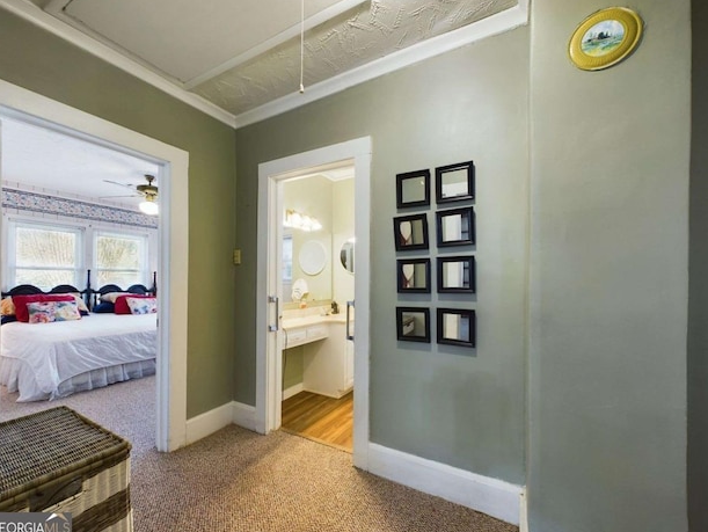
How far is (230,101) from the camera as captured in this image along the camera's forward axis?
8.04 ft

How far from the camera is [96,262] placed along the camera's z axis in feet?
18.6

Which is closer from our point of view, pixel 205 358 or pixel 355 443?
pixel 355 443

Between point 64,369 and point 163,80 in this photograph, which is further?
point 64,369

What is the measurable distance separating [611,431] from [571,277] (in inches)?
20.5

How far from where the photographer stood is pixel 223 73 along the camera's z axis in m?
2.12

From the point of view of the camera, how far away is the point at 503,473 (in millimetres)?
1690

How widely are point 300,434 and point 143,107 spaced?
241 centimetres

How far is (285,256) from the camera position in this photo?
12.3 ft

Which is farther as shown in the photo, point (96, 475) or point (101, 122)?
point (101, 122)

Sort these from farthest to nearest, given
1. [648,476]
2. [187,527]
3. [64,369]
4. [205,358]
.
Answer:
[64,369], [205,358], [187,527], [648,476]

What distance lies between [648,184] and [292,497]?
6.84ft

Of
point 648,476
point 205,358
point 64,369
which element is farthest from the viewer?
point 64,369

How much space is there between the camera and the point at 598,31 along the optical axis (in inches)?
45.5

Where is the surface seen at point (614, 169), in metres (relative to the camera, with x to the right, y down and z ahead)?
(0.87, -0.32, 1.14)

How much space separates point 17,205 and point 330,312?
448 centimetres

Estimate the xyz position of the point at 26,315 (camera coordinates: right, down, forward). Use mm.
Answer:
(-3838, 581, 4132)

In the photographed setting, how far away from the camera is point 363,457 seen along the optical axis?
2.08m

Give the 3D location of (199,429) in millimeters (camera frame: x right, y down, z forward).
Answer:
(-1069, 1134, 2442)

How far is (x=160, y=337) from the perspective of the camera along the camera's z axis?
2.29m

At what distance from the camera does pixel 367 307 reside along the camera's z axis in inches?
81.1

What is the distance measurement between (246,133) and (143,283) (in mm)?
4948

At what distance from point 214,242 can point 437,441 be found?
6.45ft
